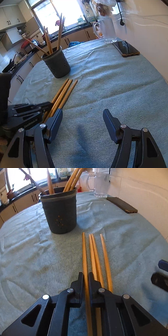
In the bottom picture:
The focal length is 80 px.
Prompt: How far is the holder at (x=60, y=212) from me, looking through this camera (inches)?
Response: approximately 5.4 inches

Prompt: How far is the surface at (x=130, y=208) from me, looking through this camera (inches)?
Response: approximately 10.6 inches

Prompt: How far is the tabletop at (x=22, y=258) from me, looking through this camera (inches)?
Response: approximately 5.8 inches

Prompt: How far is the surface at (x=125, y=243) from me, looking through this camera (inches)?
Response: approximately 6.6 inches

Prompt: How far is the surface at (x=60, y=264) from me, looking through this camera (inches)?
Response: approximately 5.5 inches

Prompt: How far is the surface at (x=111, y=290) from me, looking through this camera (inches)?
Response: approximately 4.2 inches

